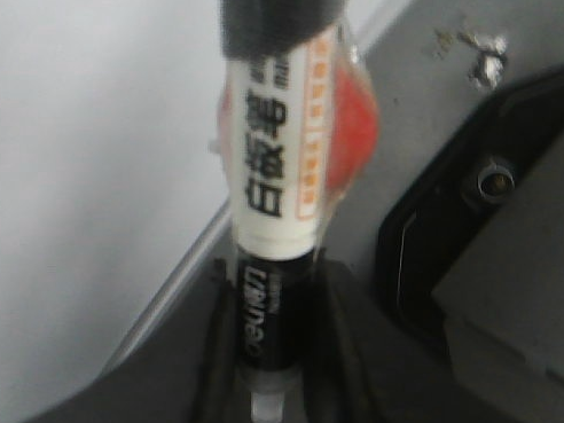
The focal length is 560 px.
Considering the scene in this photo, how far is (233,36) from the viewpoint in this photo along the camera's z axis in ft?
0.276

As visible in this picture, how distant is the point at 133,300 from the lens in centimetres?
34.1

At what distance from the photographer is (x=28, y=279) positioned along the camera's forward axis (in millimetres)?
271

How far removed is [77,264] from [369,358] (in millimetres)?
236

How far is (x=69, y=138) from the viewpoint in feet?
0.786

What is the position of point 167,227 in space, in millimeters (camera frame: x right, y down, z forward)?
(-65, 9, 321)

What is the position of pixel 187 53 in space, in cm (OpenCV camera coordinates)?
(-4.3, -7.3, 25.4)

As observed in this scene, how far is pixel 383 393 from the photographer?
0.074m

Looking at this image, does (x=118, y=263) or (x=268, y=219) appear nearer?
(x=268, y=219)

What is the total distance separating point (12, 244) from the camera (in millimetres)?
252

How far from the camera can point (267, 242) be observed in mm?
103

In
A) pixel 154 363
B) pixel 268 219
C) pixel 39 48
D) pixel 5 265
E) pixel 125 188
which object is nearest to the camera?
pixel 154 363

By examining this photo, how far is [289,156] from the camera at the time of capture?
0.093 metres

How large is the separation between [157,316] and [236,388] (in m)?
0.234

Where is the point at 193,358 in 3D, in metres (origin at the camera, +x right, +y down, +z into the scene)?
(-0.013, 0.021, 0.082)

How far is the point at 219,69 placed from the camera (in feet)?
0.898

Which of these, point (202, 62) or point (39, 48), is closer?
point (39, 48)

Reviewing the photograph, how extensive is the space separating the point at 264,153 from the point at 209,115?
0.665 ft

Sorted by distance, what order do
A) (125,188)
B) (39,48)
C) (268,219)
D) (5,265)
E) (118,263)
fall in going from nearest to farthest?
(268,219) < (39,48) < (5,265) < (125,188) < (118,263)

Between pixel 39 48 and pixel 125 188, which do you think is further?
pixel 125 188

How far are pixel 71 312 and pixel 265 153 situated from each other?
9.83 inches
